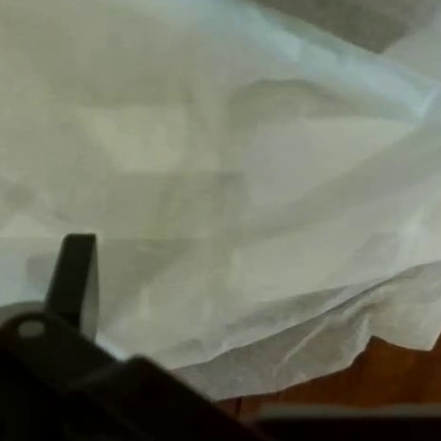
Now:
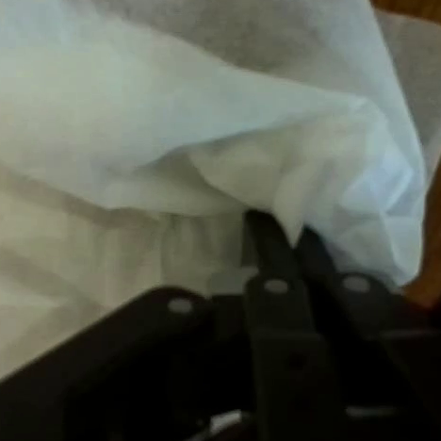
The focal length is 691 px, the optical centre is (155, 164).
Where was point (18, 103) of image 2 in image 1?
[270, 143]
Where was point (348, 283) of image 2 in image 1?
on the gripper
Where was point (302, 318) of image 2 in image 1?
on the gripper
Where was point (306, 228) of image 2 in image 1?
moved
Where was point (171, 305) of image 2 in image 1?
on the gripper
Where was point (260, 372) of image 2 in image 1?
on the gripper
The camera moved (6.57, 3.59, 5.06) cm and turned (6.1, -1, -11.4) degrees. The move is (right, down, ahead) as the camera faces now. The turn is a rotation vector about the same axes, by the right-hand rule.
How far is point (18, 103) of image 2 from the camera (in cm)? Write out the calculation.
Same point in image 1: (270, 143)
Lens distortion: small
With the camera's turn undone = (270, 143) rotated by (-6.1, 1, 11.4) degrees = (277, 241)
Shift in x = 277 − 18 = 259 px
Pixels from centre = 277 − 155 = 122 px
Depth = (focal length × move right − pixels from centre × move ahead) ÷ shift = (691 × 6.57 − 122 × 5.06) ÷ 259 = (4539.87 − 617.32) ÷ 259 = 3922.55 ÷ 259 = 15.1 cm
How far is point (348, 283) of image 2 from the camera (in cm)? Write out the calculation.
Same point in image 1: it moves with the camera, so can't triangulate
Depth by eye ≈ 12.9 cm
